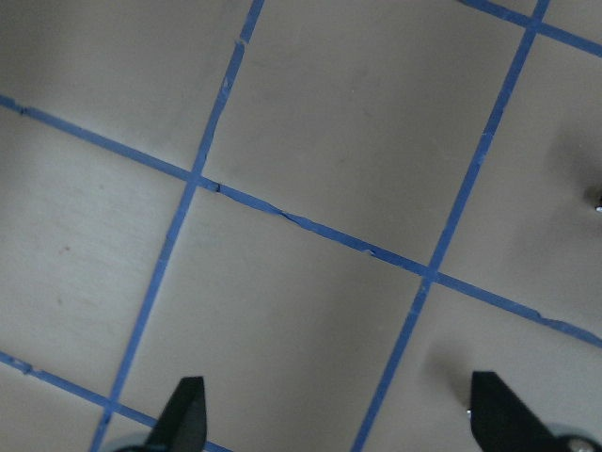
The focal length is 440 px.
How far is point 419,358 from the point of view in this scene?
41.3cm

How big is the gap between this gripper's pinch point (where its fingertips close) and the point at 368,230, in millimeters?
259

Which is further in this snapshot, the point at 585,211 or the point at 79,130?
the point at 79,130

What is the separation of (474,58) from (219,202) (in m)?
0.27

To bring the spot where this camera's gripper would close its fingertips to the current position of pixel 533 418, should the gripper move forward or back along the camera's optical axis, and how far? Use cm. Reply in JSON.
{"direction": "back", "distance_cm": 4.7}

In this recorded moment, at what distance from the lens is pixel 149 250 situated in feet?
1.39

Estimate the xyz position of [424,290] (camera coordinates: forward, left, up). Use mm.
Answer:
(409, -114, -60)

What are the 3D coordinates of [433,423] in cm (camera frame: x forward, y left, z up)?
(41.6, -12.4, -18.8)

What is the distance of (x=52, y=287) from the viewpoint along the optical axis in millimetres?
435

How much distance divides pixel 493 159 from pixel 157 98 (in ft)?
1.04

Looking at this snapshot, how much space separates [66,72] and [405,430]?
474mm

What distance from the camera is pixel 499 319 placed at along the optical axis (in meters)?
0.41

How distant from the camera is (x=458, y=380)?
412mm

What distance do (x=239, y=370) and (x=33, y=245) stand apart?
0.784ft

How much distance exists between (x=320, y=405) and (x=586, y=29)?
42.1 centimetres

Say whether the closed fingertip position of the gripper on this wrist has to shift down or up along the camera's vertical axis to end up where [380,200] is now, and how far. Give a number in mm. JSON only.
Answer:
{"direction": "up", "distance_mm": 82}

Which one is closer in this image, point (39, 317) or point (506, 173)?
point (506, 173)

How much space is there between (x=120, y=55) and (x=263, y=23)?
0.14 m

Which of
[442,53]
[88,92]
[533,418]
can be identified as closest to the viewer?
[533,418]

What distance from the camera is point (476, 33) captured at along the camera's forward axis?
391 millimetres

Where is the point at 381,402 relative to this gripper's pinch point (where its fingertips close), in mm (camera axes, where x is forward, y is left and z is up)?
(259, -63, -111)

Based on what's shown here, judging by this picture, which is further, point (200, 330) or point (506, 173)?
point (200, 330)

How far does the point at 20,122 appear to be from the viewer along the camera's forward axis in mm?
426

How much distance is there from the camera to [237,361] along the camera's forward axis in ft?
1.40

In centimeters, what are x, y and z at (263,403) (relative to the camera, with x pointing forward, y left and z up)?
(42.7, 3.8, -17.3)

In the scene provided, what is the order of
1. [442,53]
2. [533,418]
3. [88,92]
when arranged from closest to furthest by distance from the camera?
[533,418] → [442,53] → [88,92]

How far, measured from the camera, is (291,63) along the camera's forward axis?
40.4cm
